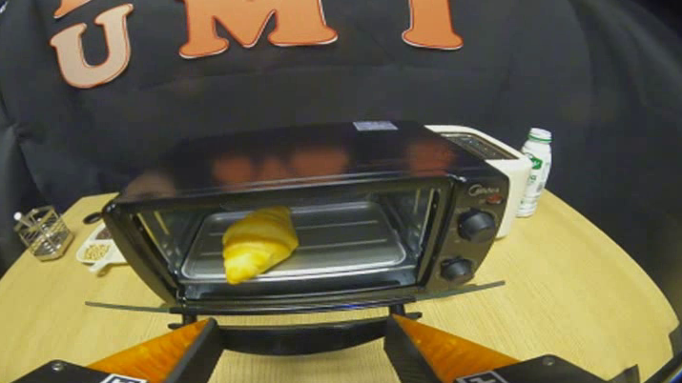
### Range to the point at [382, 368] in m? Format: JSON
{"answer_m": 0.258}

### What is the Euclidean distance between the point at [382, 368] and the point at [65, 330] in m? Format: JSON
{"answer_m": 0.473}

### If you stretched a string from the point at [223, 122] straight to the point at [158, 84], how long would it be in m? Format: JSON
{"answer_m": 0.274}

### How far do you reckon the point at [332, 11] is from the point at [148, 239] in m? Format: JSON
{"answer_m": 0.774}

